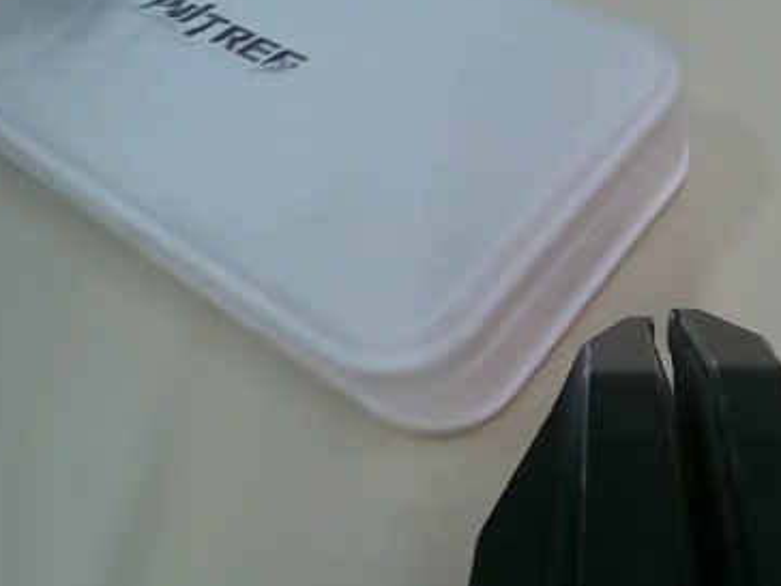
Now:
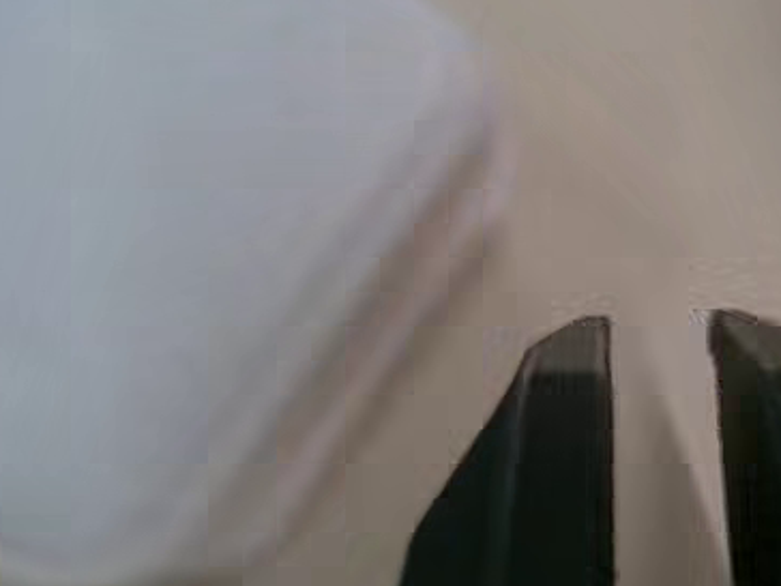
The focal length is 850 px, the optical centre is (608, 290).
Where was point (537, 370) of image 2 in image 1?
on the gripper
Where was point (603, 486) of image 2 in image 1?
on the gripper
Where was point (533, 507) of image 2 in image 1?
on the gripper
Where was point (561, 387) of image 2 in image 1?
on the gripper
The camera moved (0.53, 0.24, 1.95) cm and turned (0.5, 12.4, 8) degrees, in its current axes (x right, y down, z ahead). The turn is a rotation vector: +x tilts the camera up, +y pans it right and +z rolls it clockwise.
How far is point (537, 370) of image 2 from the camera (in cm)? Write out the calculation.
Match in image 1: it moves with the camera, so can't triangulate
Depth by eye ≈ 7.9 cm
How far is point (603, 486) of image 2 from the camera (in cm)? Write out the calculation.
Match in image 1: it moves with the camera, so can't triangulate
Depth by eye ≈ 6.5 cm
